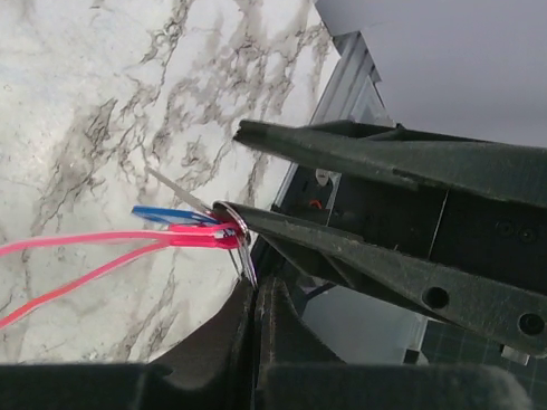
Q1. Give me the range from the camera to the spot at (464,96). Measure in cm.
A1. approx. 64.6cm

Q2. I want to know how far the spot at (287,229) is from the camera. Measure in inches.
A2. approx. 5.5in

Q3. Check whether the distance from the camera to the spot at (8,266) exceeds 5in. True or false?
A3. true

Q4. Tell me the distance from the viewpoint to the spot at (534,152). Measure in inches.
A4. approx. 5.9in

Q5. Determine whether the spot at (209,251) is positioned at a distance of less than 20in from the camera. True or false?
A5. true

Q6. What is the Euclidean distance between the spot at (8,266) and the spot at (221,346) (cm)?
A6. approx. 25.5cm

